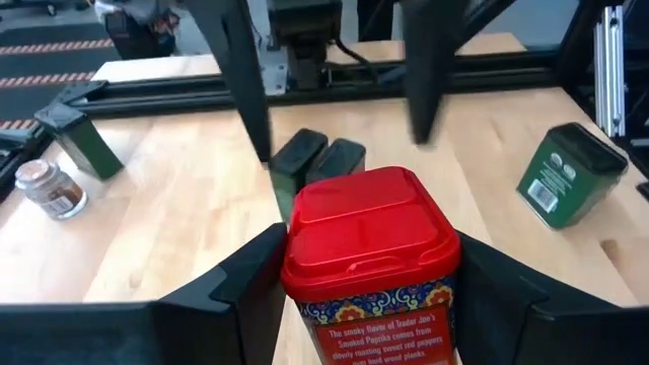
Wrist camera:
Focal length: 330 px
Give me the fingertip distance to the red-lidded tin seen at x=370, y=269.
Approximately 3.1 centimetres.

